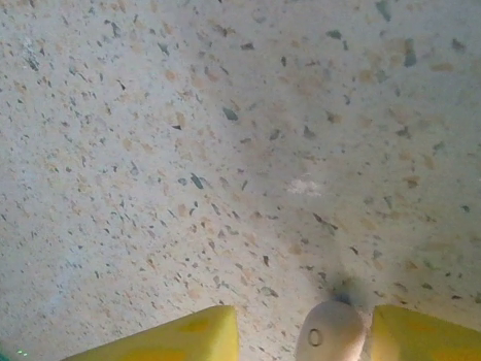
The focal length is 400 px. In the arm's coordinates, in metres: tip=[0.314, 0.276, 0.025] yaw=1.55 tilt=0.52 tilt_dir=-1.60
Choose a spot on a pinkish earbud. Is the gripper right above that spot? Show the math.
Pinkish earbud: at (330, 345)
Spot straight below the gripper: (322, 300)
Offset right in the image ≈ 0.005 m
Offset up in the image ≈ -0.007 m
Image right, in the arm's axes = (cos(yaw), sin(yaw)) = (cos(1.55), sin(1.55)) = (0.021, 1.000)
Image up, in the arm's axes = (-sin(yaw), cos(yaw)) = (-1.000, 0.021)
Move = offset right × image right + offset up × image up = 0.005 × (0.021, 1.000) + (-0.007) × (-1.000, 0.021) = (0.007, 0.005) m
Goal = tip + move = (0.314, 0.276) + (0.007, 0.005) = (0.321, 0.281) m
Length of the move = √(0.007² + 0.005²) = 0.009 m
Lined up (within 0.02 m)? 0.009 < 0.02, so yes
